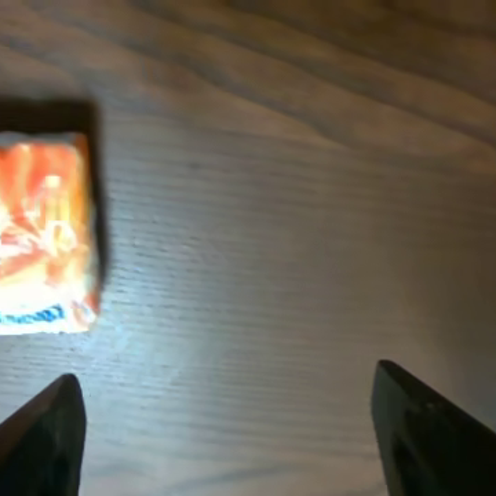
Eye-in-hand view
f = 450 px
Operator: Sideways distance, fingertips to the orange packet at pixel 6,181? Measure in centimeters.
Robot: left: 7.1 cm
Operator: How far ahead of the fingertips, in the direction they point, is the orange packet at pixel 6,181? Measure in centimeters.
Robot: 7.1 cm
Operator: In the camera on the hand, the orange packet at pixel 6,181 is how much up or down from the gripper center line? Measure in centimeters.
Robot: up: 2.9 cm
